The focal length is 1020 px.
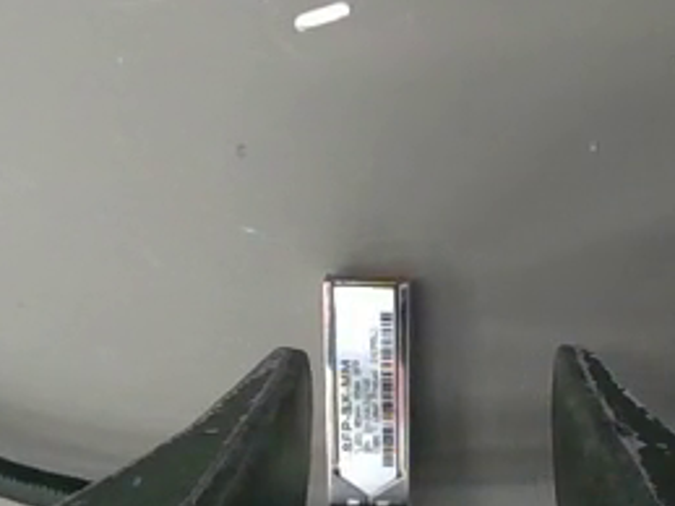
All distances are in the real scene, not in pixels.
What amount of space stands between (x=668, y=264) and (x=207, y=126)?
0.073 meters

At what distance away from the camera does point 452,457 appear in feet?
0.561

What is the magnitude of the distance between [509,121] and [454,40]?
1.4 centimetres

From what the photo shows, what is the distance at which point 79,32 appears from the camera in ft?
0.508

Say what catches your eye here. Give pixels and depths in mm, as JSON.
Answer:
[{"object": "silver stick", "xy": [368, 395], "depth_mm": 166}]

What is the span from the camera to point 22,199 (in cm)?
16.7

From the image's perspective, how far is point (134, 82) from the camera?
156 mm

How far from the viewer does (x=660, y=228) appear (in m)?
0.150

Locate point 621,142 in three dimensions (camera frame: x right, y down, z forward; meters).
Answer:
(0.042, -0.016, 0.146)

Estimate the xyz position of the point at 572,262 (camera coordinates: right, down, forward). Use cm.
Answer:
(3.6, 0.1, 15.5)

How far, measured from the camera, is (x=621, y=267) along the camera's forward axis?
0.504 feet

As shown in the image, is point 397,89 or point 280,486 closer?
point 280,486

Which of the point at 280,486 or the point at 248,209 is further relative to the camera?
the point at 248,209

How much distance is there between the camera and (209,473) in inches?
3.91

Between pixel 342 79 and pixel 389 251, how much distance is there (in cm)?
2.8

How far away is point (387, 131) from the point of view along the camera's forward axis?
15.2cm

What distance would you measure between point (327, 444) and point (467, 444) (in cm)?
2.3
